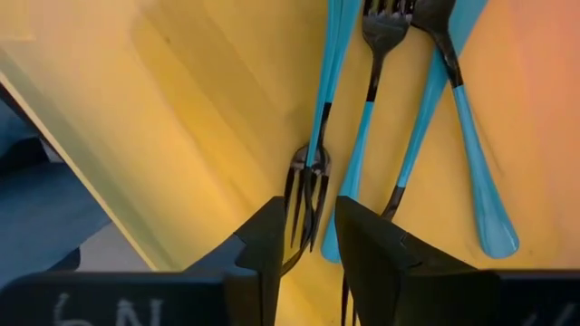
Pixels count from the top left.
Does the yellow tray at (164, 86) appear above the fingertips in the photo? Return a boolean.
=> True.
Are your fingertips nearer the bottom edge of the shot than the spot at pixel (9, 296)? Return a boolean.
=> False.
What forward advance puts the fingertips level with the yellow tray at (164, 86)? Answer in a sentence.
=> Projected onto the approach axis, the distance from the fingertips to the yellow tray at (164, 86) comes to 2.3 inches.
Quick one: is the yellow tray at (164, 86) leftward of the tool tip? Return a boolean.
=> true
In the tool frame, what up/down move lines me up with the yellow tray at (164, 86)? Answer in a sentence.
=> The TCP, moving up or down in the gripper's frame to center on the yellow tray at (164, 86), needs to go 1.5 inches up.
